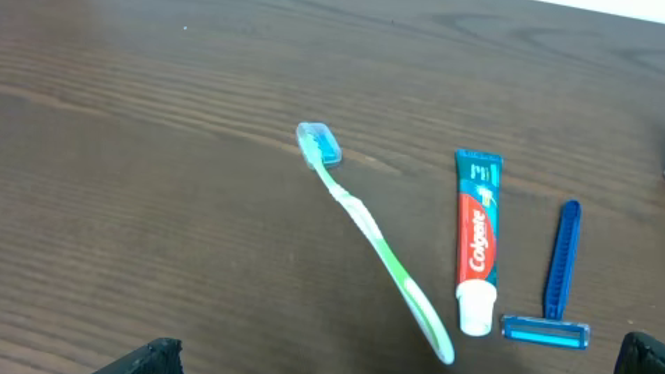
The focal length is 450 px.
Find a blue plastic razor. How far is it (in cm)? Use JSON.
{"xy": [547, 331], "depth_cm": 24.2}
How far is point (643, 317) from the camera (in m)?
0.262
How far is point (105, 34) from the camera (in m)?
0.407
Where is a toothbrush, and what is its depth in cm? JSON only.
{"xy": [318, 143], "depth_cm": 31.8}
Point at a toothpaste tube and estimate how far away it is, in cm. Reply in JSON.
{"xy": [478, 165], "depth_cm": 31.7}
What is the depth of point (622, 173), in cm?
34.6
